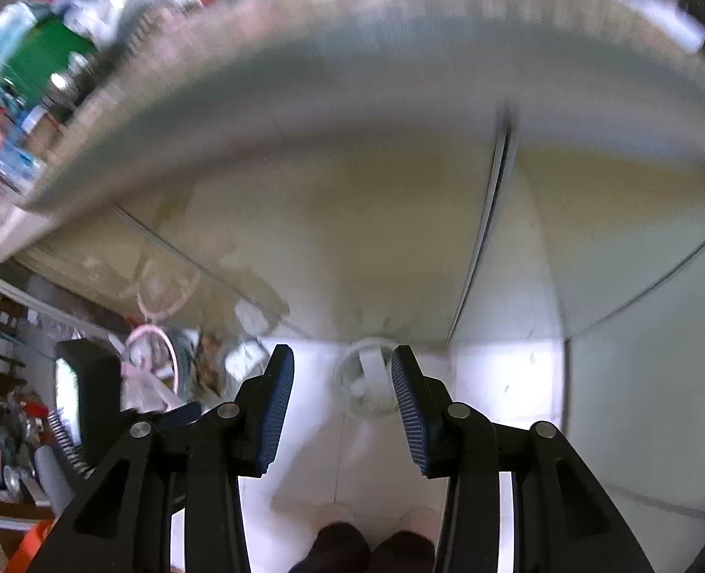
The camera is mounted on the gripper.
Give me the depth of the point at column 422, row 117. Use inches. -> ~4.7 inches.
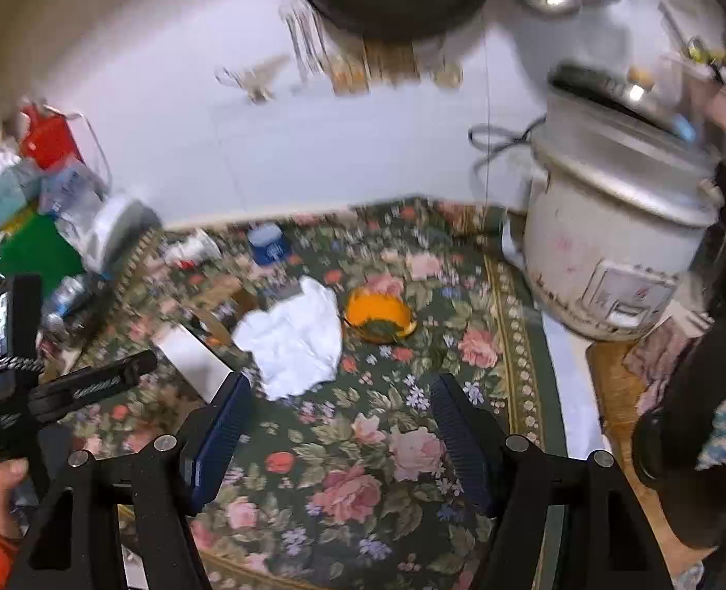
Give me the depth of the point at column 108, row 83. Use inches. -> ~14.3 inches.
